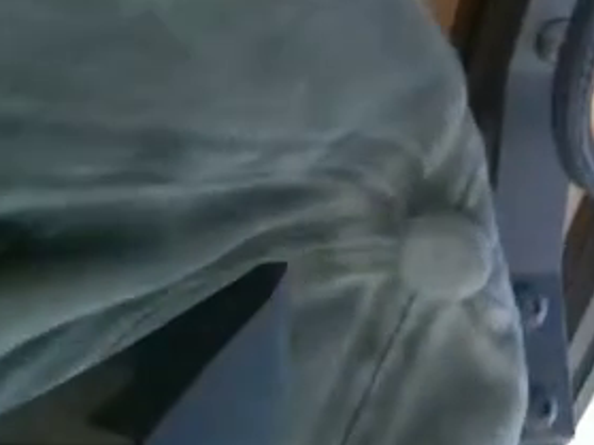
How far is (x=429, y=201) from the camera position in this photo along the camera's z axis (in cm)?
11.7

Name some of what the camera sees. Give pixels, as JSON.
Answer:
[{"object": "top button", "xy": [439, 254]}]

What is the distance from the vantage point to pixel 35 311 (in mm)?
115

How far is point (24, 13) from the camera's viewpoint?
104 millimetres

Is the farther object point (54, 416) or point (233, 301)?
point (233, 301)

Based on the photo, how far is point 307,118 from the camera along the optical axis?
0.364 ft

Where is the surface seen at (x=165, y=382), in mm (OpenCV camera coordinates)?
(-12, 15, 68)

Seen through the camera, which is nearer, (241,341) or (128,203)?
(241,341)

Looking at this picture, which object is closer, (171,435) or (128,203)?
(171,435)

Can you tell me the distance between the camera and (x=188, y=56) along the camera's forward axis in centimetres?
10.7

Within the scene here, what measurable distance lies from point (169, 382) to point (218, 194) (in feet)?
0.17

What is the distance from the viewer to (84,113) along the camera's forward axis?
0.11m

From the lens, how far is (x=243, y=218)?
0.381ft

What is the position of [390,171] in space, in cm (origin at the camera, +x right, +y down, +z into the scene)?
(1.6, -0.9, 11.6)

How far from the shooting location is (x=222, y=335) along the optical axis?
7.8 centimetres

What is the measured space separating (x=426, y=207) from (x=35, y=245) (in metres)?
0.06

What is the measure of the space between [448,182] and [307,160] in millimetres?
24

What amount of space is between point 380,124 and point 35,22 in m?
0.05
